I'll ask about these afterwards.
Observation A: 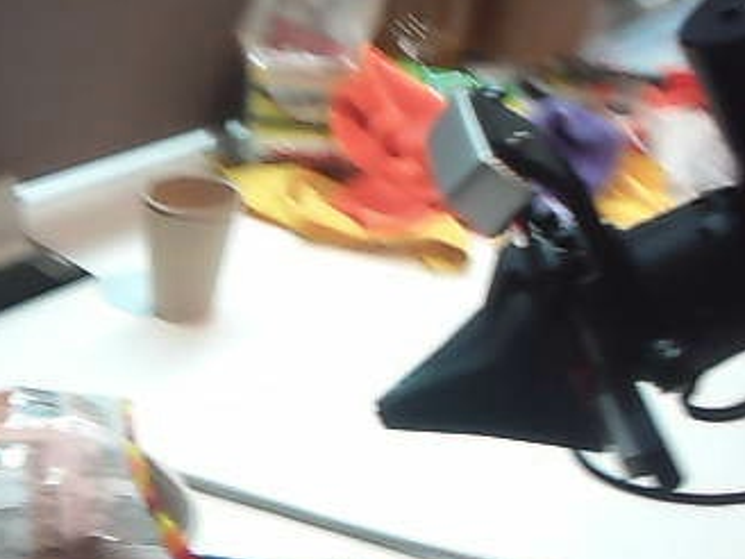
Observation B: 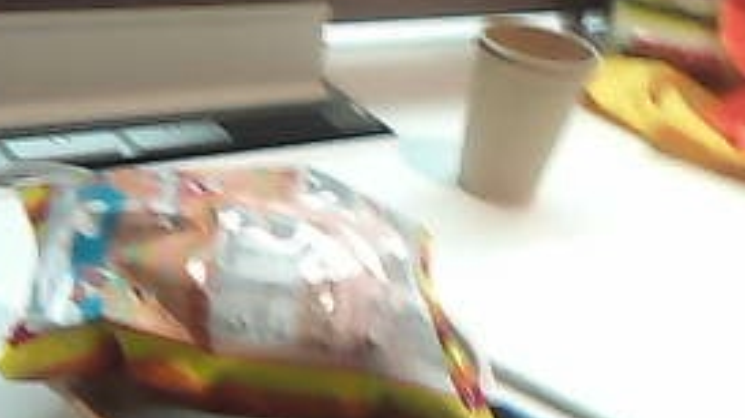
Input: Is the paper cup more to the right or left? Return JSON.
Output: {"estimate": "right"}
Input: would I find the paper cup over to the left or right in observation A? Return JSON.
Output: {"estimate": "left"}
